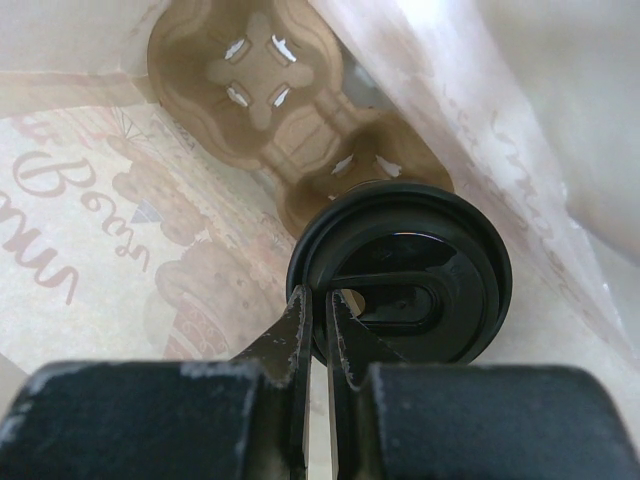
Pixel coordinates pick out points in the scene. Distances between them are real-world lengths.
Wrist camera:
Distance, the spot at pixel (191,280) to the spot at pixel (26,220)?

Around 6 centimeters.

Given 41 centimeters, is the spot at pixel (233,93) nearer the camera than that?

Yes.

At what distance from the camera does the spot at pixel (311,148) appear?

Around 25 centimeters.

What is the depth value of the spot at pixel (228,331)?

Around 17 centimeters.

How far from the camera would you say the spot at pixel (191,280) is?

Around 17 centimeters.

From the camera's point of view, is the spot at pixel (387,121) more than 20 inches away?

No.

